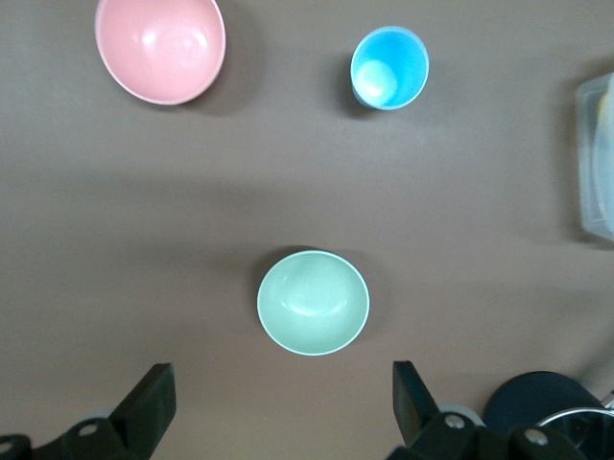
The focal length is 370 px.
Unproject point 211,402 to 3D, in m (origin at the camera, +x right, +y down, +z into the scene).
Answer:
(-0.142, 0.249, 0.535)

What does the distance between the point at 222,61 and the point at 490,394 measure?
565 millimetres

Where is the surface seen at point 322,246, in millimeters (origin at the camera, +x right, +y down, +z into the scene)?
(17, 20, 486)

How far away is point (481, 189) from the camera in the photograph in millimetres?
468

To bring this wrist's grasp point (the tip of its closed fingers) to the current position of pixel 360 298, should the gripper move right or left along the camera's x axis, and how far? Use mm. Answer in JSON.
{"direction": "right", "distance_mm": 75}

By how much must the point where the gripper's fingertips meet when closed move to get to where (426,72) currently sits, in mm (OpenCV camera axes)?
(127, -219, 204)

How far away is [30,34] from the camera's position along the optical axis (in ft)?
1.42

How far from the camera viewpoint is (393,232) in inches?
18.93

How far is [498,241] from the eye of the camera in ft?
1.58

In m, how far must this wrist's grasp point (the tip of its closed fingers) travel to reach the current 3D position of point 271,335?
0.30

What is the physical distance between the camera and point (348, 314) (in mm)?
483

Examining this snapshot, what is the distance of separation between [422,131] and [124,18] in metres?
0.36

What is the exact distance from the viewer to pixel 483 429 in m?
0.10

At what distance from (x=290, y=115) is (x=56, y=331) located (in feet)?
1.43

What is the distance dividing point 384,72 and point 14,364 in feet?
2.09

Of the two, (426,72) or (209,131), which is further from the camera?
(209,131)

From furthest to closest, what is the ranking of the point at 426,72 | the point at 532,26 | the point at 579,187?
the point at 579,187
the point at 532,26
the point at 426,72

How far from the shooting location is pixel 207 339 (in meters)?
0.51

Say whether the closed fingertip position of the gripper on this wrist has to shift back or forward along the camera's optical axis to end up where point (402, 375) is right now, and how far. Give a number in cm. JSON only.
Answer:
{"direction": "back", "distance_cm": 2.9}

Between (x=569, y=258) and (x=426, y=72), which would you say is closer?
(x=426, y=72)

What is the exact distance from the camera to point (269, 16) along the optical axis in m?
0.43

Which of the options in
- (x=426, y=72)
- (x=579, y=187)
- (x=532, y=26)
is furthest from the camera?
(x=579, y=187)

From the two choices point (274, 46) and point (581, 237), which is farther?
point (581, 237)

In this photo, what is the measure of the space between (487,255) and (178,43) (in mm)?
461

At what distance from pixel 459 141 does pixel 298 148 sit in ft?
0.65

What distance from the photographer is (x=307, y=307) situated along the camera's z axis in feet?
1.63

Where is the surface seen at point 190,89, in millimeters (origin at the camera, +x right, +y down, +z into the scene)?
(-136, -163, 423)
